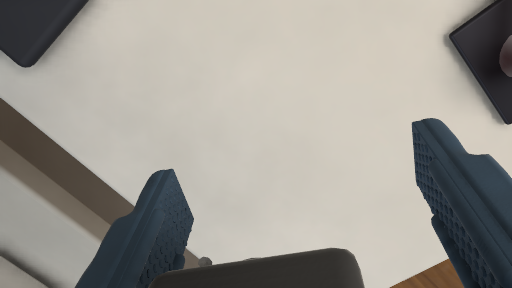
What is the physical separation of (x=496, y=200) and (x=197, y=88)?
0.876ft

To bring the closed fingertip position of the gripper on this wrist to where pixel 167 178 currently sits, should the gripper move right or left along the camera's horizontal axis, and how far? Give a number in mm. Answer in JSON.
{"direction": "left", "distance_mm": 50}

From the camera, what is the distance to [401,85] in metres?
0.319

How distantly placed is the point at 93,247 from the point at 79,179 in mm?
438

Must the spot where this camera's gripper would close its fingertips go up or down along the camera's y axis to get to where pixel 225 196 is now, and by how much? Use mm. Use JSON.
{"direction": "down", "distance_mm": 40}

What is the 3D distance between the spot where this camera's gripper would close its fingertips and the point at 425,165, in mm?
50

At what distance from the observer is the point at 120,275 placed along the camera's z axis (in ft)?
0.356

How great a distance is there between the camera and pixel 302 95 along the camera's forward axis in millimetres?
328

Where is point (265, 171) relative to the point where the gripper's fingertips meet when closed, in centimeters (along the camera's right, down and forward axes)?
(-0.6, 1.4, 21.0)

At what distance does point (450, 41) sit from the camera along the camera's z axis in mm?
299

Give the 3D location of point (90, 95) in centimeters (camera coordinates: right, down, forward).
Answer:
(-14.7, -4.3, 34.0)

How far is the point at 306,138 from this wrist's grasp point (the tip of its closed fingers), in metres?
0.194

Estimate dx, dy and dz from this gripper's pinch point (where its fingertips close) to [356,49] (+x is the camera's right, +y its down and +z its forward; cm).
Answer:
(6.5, -8.8, 15.0)

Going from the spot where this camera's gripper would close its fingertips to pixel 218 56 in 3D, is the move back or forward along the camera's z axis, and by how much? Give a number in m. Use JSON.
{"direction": "forward", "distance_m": 0.159}

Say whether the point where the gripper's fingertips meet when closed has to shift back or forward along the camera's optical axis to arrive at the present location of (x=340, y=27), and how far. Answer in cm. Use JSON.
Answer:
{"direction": "forward", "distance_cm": 14.2}

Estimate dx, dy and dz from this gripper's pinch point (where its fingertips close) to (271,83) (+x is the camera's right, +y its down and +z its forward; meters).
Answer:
(-0.002, -0.064, 0.168)

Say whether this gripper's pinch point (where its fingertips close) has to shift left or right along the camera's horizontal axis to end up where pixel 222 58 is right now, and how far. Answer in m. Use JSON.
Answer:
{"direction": "left", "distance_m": 0.043}

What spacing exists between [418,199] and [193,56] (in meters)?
0.251

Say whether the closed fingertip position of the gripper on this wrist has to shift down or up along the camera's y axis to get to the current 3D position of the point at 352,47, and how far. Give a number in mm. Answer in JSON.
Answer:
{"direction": "up", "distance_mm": 90}

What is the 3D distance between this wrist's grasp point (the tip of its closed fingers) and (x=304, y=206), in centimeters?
23.5
